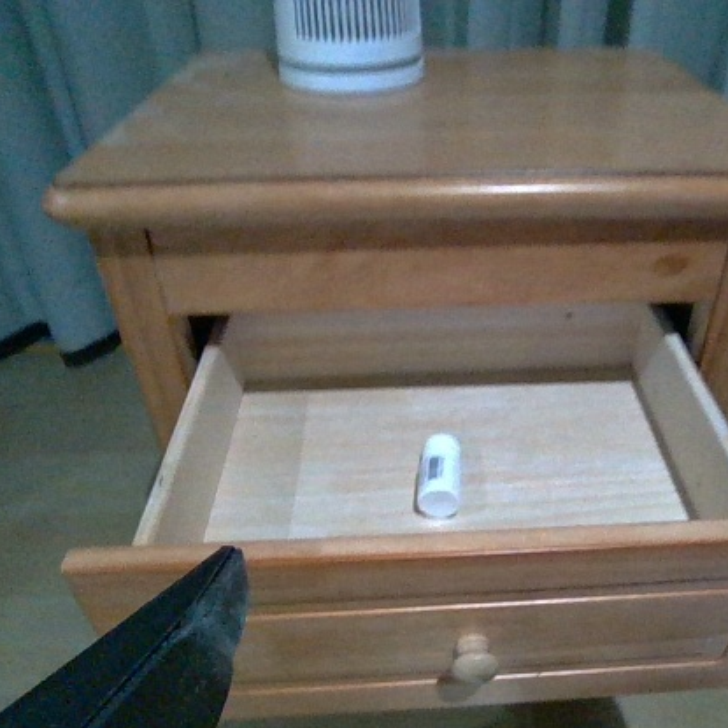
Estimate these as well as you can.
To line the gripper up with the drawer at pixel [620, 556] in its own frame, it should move 64 mm right and 141 mm down.
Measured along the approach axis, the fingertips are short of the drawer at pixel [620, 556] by 172 mm.
